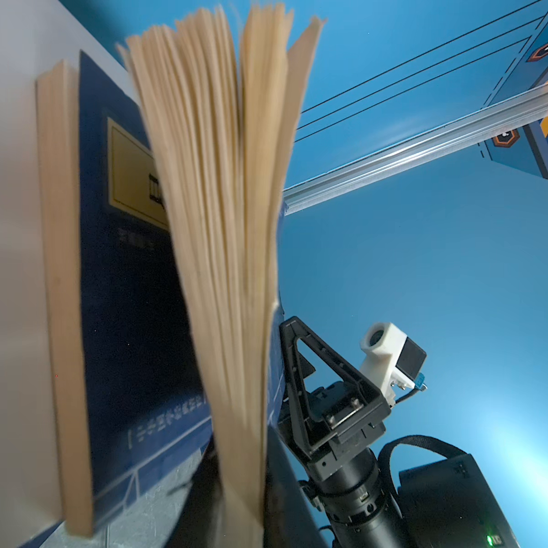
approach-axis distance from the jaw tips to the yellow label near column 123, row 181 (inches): 2
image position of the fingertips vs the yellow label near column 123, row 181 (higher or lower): lower
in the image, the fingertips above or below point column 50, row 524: above
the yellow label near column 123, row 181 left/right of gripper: left
